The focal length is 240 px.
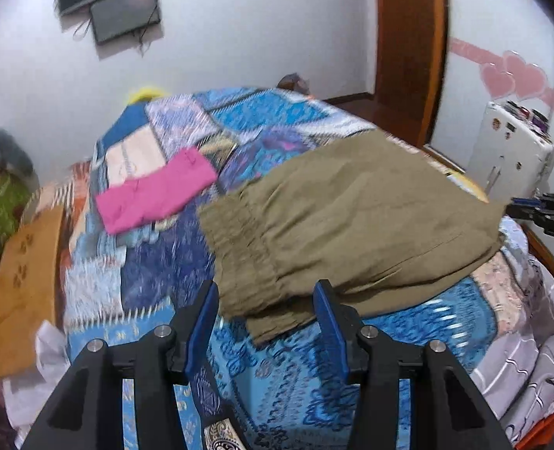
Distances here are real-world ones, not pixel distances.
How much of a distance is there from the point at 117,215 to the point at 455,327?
586 millimetres

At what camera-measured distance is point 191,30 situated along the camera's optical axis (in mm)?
1036

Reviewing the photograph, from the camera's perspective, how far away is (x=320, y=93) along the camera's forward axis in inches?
75.35

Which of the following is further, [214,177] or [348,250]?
[214,177]

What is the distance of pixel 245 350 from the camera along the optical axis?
178mm

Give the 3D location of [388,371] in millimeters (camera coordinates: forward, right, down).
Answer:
(56, 34, 44)

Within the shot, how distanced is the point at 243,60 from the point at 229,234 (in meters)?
1.624

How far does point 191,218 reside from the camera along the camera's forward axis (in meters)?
0.333

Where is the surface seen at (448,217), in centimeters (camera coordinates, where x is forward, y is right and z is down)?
(23.7, 21.1, -0.9)

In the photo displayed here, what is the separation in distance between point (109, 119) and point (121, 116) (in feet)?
2.379

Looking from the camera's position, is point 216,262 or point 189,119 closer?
point 216,262

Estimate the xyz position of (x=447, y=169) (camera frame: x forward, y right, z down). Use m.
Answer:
(0.401, 0.361, -0.116)

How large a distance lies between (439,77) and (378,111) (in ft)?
3.366

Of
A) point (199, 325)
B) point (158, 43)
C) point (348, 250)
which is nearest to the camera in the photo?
point (199, 325)

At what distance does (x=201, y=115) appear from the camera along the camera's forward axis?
2.124ft

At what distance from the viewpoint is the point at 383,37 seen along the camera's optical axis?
1.587 m

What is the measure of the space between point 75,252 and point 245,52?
160.6 centimetres

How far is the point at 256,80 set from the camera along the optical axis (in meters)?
1.518

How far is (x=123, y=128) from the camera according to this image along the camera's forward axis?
59.9cm

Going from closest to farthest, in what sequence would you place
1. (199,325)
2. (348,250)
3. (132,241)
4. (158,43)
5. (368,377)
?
(368,377) < (199,325) < (348,250) < (132,241) < (158,43)

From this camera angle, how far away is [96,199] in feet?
1.507

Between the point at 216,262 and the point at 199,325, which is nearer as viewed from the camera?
the point at 199,325

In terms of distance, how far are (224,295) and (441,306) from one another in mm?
185
